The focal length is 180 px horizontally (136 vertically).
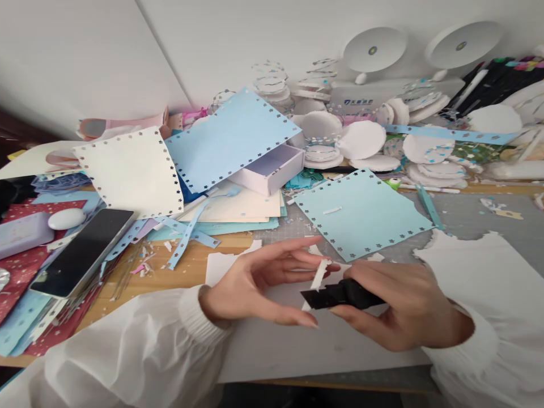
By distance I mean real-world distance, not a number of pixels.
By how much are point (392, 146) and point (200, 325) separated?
44.5cm

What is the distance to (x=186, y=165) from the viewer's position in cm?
30.4

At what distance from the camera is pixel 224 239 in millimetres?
283

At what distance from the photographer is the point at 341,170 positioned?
1.109 feet

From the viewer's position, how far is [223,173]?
0.28 m

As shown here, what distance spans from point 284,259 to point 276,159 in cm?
22.7

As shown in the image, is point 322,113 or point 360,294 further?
point 322,113

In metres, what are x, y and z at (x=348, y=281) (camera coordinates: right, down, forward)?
(0.065, 0.088, 0.154)

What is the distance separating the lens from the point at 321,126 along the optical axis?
0.33 metres

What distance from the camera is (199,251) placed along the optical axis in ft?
0.90

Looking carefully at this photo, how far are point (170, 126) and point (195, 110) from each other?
0.255 feet

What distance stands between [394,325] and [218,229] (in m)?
0.24

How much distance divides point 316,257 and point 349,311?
6.6 cm

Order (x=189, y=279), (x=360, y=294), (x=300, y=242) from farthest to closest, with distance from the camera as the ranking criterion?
(x=189, y=279)
(x=300, y=242)
(x=360, y=294)

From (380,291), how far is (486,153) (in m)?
0.40

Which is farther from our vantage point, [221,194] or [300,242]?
[221,194]

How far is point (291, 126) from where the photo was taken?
0.26 meters

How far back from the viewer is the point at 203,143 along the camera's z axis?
30.3cm

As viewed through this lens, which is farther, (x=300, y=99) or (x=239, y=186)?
(x=300, y=99)

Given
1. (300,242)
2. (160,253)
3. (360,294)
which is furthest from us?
(160,253)

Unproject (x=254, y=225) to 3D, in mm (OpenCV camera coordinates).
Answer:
(-27, 44, 284)

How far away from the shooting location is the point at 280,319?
0.457 ft

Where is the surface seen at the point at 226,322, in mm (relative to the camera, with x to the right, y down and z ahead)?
(-51, 173, 200)
